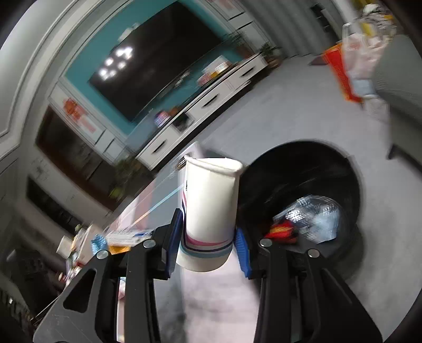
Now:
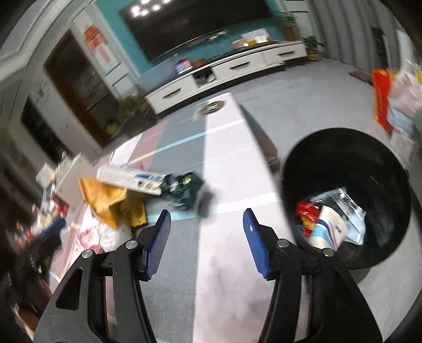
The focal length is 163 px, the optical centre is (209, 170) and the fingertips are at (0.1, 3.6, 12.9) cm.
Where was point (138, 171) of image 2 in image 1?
[137, 231]
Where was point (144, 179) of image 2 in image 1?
[141, 236]
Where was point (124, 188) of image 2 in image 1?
[128, 246]
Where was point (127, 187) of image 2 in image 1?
[130, 244]
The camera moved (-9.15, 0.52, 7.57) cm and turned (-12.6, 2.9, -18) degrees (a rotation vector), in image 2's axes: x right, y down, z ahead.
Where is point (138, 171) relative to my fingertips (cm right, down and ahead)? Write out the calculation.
Same point in image 1: (137, 231)
Lens distortion: too large to triangulate
Depth by eye ~ 29.3 cm
Right of the camera ~ -13.5 cm
Down from the camera ~ 0.2 cm
Offset = (right, down, depth) - fingertips = (-13.5, 0.2, 29.3) - (0.1, 3.6, 12.9) = (-13.6, -3.4, 16.4) cm
Is that point where the fingertips would close? no
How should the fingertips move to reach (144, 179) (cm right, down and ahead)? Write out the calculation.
Same point in image 1: (141, 236)
Lens distortion: too large to triangulate
Depth by eye ~ 27.8 cm
Right of the camera ~ -11.6 cm
Down from the camera ~ 1.5 cm
Offset = (right, down, depth) - fingertips = (-11.6, 1.5, 27.8) - (0.1, 3.6, 12.9) = (-11.7, -2.1, 14.9) cm
Is that point where the fingertips would close? no
